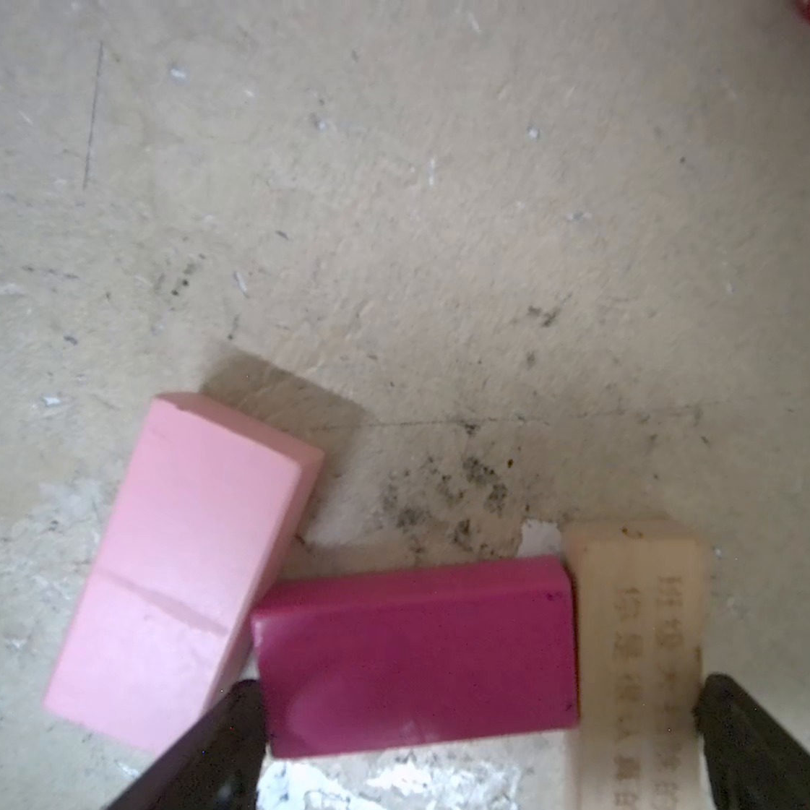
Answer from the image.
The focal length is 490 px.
(1) Of the pink block at [183, 562] and the magenta block at [416, 652], how many sit further left in the photo than the magenta block at [416, 652]: none or one?
A. none
B. one
Solution: B.
(2) Does nudging the pink block at [183, 562] on its left side, as the camera sees it, move it farther or closer, relative to the plain wood bar?
A. closer
B. farther
Solution: A.
(3) After a horizontal flip of the image, would the plain wood bar sit on the left side of the magenta block at [416, 652]?
A. no
B. yes
Solution: B.
